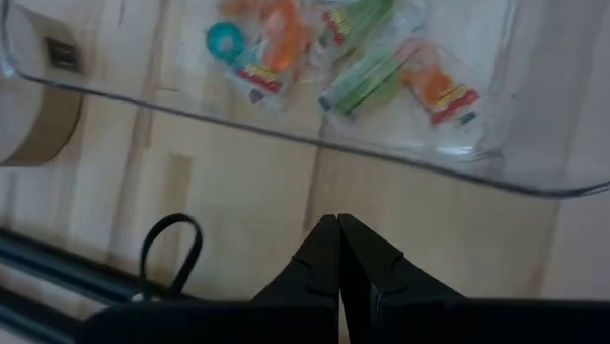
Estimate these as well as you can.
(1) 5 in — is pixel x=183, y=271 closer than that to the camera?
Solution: No.
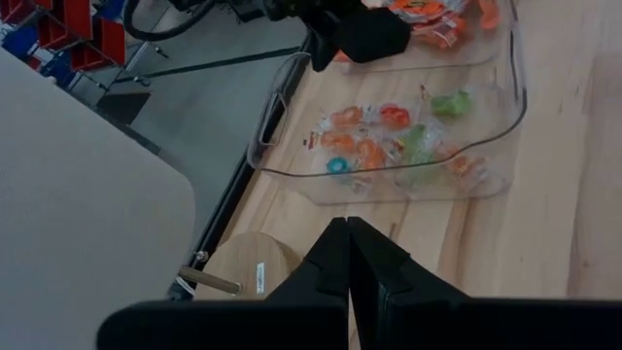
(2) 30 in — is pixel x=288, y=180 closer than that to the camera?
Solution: Yes.
